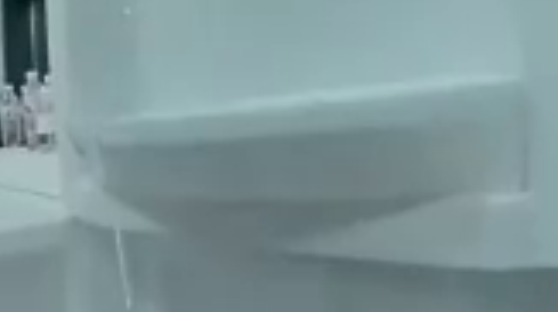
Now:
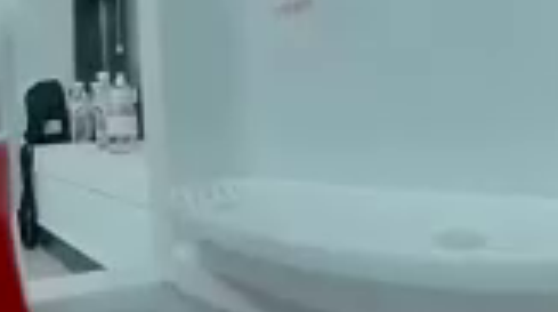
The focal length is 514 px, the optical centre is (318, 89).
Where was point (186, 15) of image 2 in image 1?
out of view
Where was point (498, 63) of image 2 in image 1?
out of view
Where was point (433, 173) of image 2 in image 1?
[305, 80]
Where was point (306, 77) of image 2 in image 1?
[195, 9]
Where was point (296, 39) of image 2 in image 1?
out of view
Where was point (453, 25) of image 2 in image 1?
out of view
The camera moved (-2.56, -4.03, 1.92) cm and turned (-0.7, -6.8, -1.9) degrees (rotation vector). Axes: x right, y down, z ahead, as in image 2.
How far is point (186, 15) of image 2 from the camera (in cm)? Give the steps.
Same point in image 1: out of view, so can't triangulate
Depth by eye ≈ 28.5 cm
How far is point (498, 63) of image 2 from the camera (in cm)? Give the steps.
Same point in image 1: out of view, so can't triangulate
Depth by eye ≈ 18.5 cm
